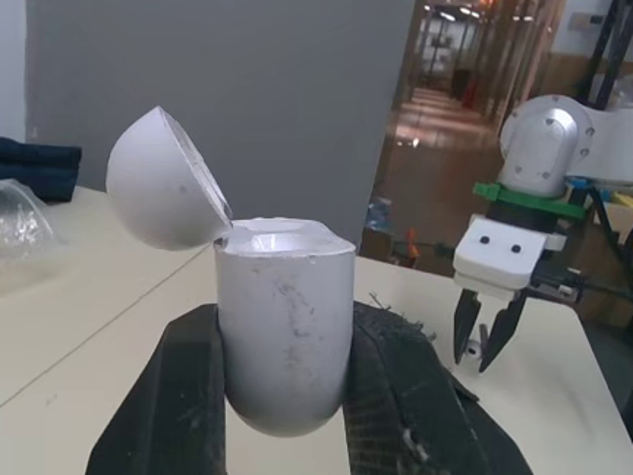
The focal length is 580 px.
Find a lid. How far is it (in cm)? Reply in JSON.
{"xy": [166, 195], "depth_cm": 8.9}
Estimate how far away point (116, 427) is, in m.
0.069
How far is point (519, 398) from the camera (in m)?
0.399
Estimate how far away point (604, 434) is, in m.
0.372
